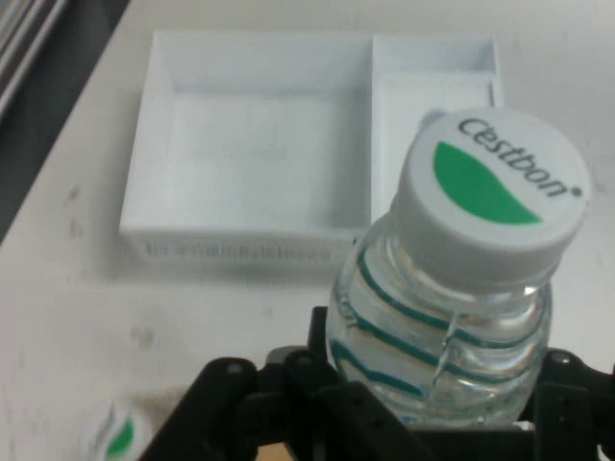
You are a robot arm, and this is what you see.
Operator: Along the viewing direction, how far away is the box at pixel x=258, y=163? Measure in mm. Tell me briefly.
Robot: Estimated at 536mm.
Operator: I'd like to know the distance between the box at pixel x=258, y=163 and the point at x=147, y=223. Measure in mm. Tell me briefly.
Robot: 117mm or so.
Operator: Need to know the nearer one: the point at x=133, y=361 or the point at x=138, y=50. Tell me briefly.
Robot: Pretty sure it's the point at x=133, y=361.
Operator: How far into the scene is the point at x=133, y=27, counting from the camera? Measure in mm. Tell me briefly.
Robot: Its depth is about 611mm.
